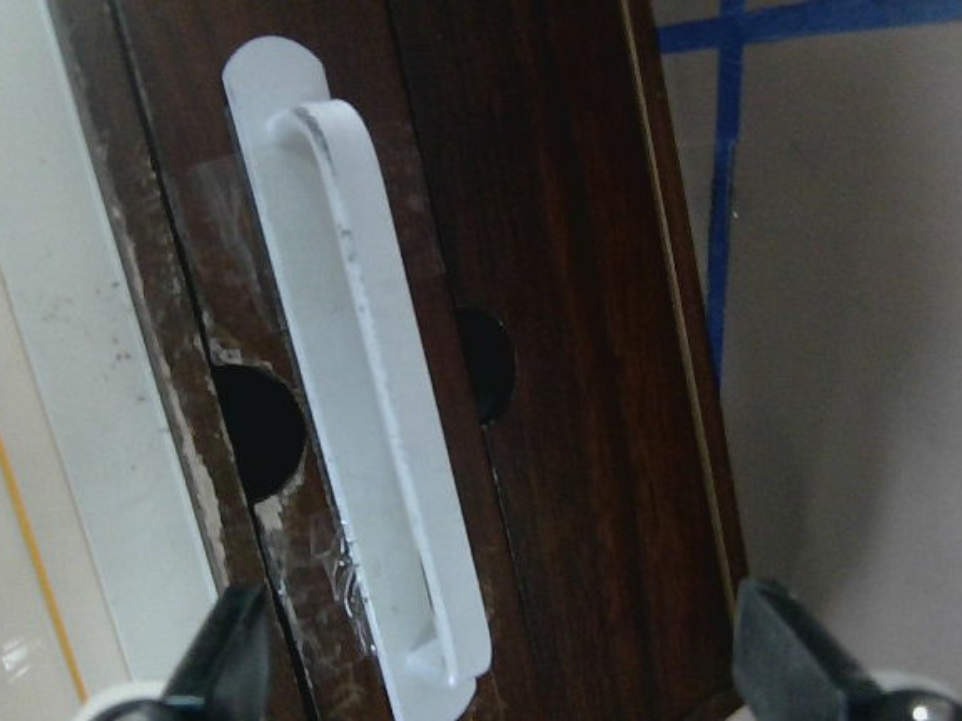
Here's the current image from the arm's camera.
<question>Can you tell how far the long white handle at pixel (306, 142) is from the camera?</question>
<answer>19.8 cm.</answer>
